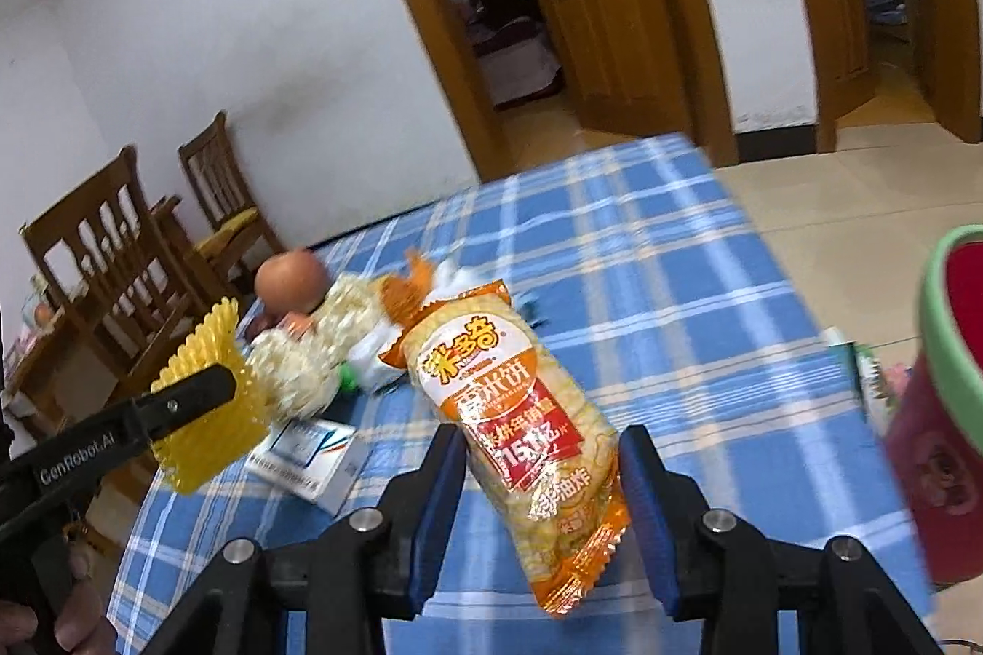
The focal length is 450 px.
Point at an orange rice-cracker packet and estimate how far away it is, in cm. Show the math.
Position in the image: (517, 399)
Opposite edges: (474, 472), (590, 402)
Size in the image = √((590 - 474)² + (472 - 402)²) = 135 px
Physical size ≈ 3.8 cm
Distance = focal length × physical size / size in the image = 450 × 3.8 / 135 = 12.7 cm
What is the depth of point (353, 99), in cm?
143.1
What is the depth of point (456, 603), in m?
0.161
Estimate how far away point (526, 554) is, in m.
0.107
